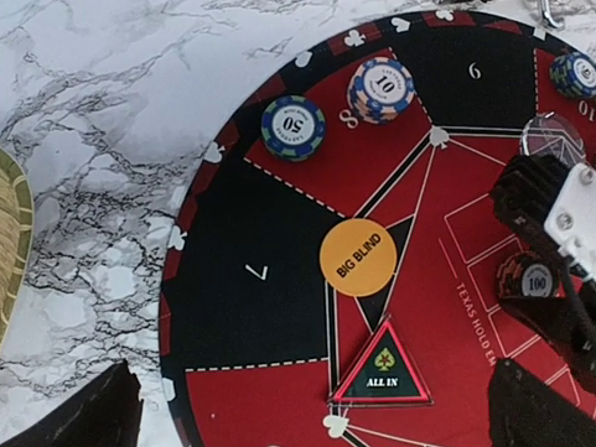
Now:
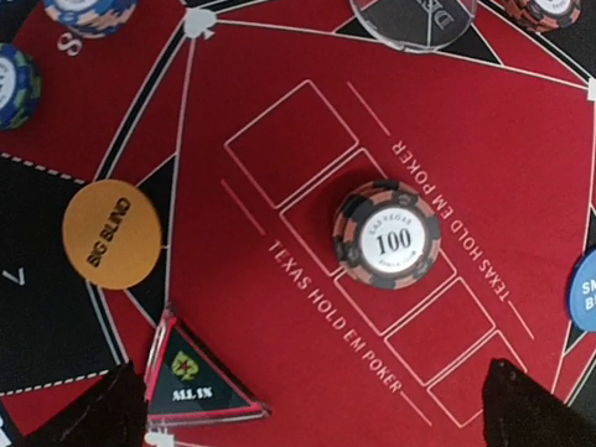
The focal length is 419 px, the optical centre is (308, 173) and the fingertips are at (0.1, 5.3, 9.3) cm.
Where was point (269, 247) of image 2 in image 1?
[457, 286]
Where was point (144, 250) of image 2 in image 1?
[381, 273]
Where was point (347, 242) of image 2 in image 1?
[515, 278]
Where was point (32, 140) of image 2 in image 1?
[307, 175]
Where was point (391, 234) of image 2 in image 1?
[537, 279]
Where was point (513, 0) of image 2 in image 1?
out of view
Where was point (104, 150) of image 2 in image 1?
[365, 199]
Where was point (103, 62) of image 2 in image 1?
[372, 140]
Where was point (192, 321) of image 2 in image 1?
[398, 327]
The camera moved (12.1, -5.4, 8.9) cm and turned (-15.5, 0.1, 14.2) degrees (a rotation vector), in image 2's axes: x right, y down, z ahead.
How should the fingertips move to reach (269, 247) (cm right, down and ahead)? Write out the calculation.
Same point in image 1: (457, 286)
Lens distortion: too large to triangulate
Depth: about 17.5 cm
Right of the camera = (x - centre x) * depth / focal length = (269 - 308) * 17.5 / 419 = -1.6 cm
Down from the camera = (y - centre y) * depth / focal length = (247 - 173) * 17.5 / 419 = 3.1 cm
From the fingertips = (right, down, depth) - fingertips = (-1.6, 3.1, 17.5) - (0.1, 5.3, 9.3) = (-1.7, -2.2, 8.2) cm
Between the fingers? no
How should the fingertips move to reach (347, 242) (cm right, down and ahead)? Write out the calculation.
Same point in image 1: (515, 278)
Lens distortion: too large to triangulate
Depth: about 16.0 cm
Right of the camera = (x - centre x) * depth / focal length = (347 - 308) * 16.0 / 419 = 1.5 cm
Down from the camera = (y - centre y) * depth / focal length = (242 - 173) * 16.0 / 419 = 2.6 cm
From the fingertips = (right, down, depth) - fingertips = (1.5, 2.6, 16.0) - (0.1, 5.3, 9.3) = (1.4, -2.7, 6.7) cm
Between the fingers? no
